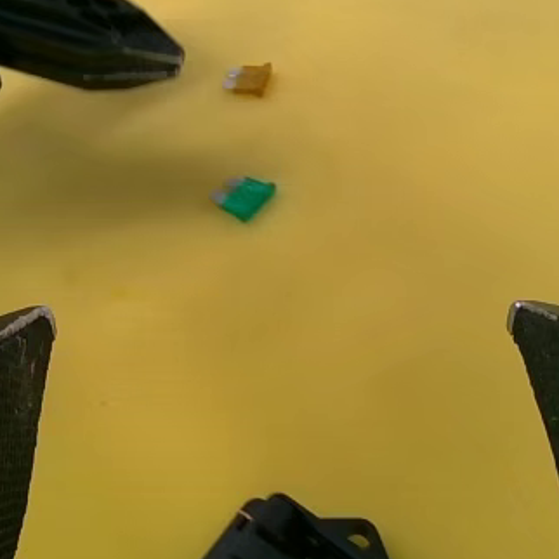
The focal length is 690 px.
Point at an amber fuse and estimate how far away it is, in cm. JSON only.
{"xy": [252, 78], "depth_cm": 28.8}
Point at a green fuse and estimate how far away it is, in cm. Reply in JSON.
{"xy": [245, 198], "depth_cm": 24.2}
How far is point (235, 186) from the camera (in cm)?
24.7
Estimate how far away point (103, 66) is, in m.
0.223
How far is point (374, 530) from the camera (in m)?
0.158
